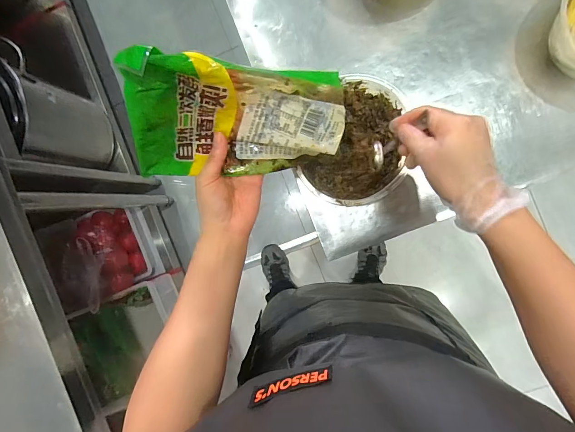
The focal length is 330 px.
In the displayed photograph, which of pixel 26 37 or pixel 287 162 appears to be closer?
pixel 287 162

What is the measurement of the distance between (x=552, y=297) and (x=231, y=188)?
0.32 meters

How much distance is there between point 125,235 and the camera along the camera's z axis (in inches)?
43.24

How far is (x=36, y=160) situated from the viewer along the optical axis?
829 millimetres

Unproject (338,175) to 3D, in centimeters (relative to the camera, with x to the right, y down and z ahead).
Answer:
(6.6, -5.2, 42.4)

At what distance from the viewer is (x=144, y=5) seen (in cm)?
136.8

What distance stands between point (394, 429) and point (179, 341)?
20.7 cm

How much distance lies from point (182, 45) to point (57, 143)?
1.847 ft

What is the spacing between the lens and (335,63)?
48.5 centimetres

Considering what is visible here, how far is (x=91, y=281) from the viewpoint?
103.2 cm

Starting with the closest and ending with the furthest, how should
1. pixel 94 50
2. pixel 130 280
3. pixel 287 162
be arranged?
1. pixel 287 162
2. pixel 130 280
3. pixel 94 50

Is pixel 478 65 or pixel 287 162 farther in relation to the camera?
pixel 478 65

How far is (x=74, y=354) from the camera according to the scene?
24.54 inches

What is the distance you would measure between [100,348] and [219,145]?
107.9 centimetres

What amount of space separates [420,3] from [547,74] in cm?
20.1

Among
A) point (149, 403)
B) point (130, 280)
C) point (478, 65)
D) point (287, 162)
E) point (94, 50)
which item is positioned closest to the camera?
point (149, 403)

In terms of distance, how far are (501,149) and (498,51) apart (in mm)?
136

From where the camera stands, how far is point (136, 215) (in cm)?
114.2

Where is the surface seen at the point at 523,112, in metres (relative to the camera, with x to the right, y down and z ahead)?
(0.326, -0.143, 0.456)

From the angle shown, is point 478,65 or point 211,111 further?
point 478,65

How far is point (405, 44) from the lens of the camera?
0.47 m

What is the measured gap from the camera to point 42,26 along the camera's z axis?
1.30m

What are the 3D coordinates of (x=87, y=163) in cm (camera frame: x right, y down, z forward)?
(-63.0, -16.5, 103.9)
